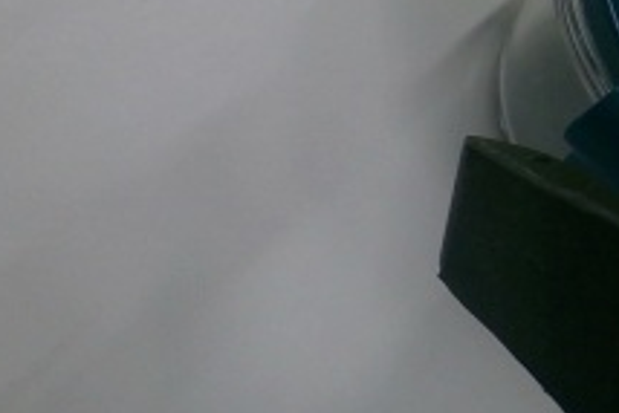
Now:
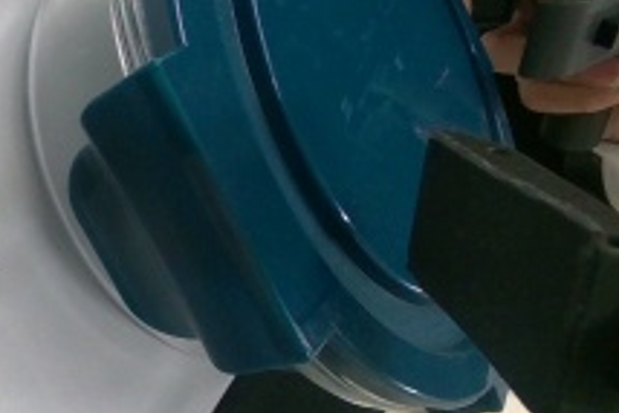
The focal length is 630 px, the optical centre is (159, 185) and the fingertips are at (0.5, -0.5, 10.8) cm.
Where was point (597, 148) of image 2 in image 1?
out of view
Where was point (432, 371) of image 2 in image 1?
out of view
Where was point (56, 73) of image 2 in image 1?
[525, 104]
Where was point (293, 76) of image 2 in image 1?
out of view
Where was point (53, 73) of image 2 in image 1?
[522, 104]
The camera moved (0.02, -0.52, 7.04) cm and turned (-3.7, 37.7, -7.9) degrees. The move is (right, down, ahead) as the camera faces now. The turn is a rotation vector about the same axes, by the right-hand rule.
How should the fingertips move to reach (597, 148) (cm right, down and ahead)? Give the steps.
In image 1: out of view, so can't triangulate
Depth by eye: about 28.8 cm
Right of the camera: about 20.2 cm
Down from the camera: about -1.7 cm
From the fingertips = (right, down, depth) - fingertips = (20.2, -1.7, 28.8) - (0.5, -0.5, 10.8) = (19.7, -1.2, 18.0) cm
Would closing now pinch that exact spot? no
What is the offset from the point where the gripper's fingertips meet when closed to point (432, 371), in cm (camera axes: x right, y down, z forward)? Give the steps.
In image 1: out of view, so can't triangulate
Depth by eye: about 11.4 cm
Right of the camera = (x - centre x) * depth / focal length = (432 - 159) * 11.4 / 630 = 4.9 cm
Down from the camera = (y - centre y) * depth / focal length = (371 - 185) * 11.4 / 630 = 3.4 cm
From the fingertips = (right, down, depth) - fingertips = (4.9, 3.4, 11.4) - (0.5, -0.5, 10.8) = (4.4, 3.9, 0.6) cm
Would closing now pinch that exact spot? no
